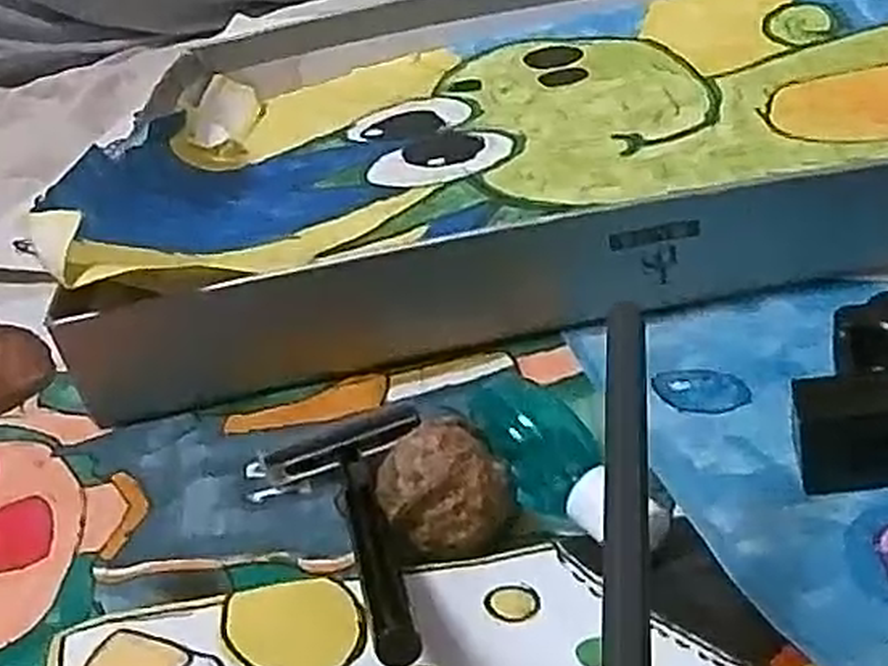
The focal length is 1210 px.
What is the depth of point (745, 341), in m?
0.315
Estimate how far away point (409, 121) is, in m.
0.468
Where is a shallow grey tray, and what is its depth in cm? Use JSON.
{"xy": [142, 354], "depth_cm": 30.9}
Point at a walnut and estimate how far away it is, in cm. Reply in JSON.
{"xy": [446, 491], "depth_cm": 25.2}
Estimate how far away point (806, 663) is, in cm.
22.4
